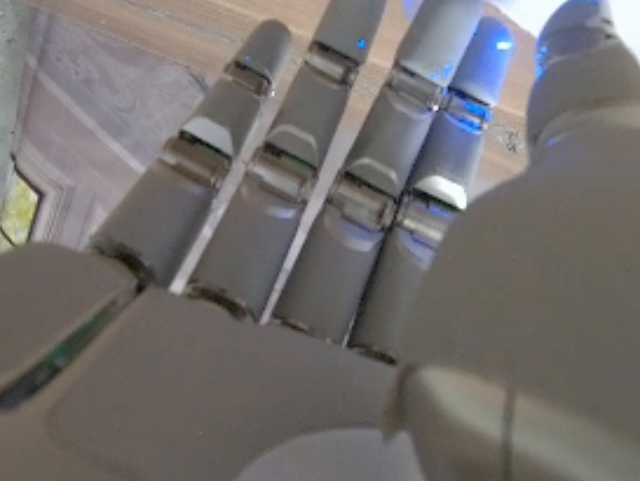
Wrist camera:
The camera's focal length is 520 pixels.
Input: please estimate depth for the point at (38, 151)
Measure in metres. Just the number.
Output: 0.676
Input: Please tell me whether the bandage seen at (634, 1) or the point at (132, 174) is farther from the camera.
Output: point at (132, 174)
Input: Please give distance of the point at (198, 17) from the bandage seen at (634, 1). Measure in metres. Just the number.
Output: 0.283
